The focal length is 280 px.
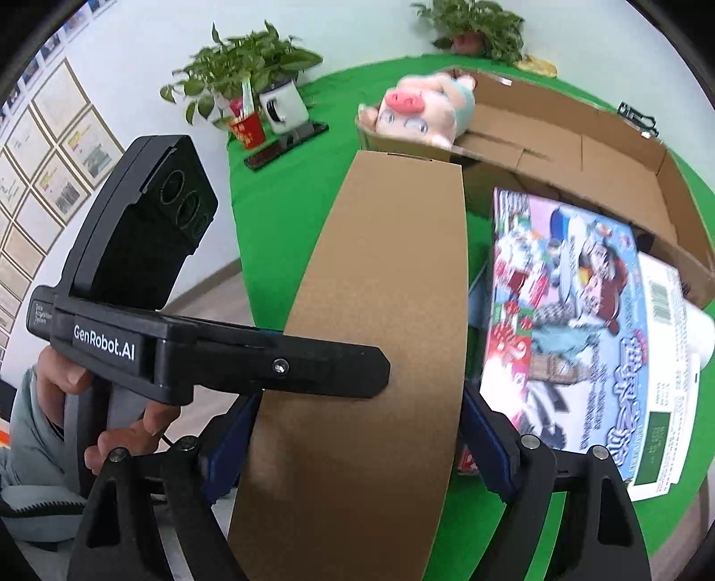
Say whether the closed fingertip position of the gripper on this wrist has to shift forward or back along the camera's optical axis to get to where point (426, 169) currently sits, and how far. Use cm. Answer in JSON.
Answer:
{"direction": "forward", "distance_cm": 4.6}

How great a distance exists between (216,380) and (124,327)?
0.034m

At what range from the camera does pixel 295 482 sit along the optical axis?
8.8 centimetres

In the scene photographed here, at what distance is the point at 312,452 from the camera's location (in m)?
0.094

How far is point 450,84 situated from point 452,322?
1.057 feet

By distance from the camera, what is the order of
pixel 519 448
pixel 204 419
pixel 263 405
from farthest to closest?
pixel 204 419 > pixel 263 405 > pixel 519 448

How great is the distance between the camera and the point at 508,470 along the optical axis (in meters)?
0.063

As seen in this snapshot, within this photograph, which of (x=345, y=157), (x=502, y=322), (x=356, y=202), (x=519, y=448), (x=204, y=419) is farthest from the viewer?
(x=204, y=419)

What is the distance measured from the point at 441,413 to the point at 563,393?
0.062 m

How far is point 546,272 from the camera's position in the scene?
128 millimetres

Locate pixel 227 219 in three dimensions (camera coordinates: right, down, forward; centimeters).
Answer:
(-61.3, -42.7, 113.2)

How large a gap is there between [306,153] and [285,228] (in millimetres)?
186

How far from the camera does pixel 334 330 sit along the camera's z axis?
4.58 inches

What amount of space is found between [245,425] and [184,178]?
12.7cm

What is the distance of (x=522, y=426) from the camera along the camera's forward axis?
9.9 cm

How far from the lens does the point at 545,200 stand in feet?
0.479

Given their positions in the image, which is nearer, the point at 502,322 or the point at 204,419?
the point at 502,322

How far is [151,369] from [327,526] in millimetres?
83

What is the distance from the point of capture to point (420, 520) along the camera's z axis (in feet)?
0.269

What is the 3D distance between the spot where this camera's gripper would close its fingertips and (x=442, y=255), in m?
0.079

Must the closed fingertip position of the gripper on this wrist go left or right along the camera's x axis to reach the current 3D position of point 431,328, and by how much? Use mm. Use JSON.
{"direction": "right", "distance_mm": 31}

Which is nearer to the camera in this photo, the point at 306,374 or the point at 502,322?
the point at 306,374

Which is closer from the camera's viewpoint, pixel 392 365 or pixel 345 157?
pixel 392 365

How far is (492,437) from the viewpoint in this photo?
77 mm

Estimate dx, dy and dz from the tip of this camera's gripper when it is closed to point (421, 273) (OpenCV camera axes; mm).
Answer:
(30, -55, 5)

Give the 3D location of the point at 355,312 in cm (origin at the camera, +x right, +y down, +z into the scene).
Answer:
(-0.2, 0.1, 12.1)

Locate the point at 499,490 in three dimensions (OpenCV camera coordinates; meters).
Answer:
(0.042, 0.054, 0.062)
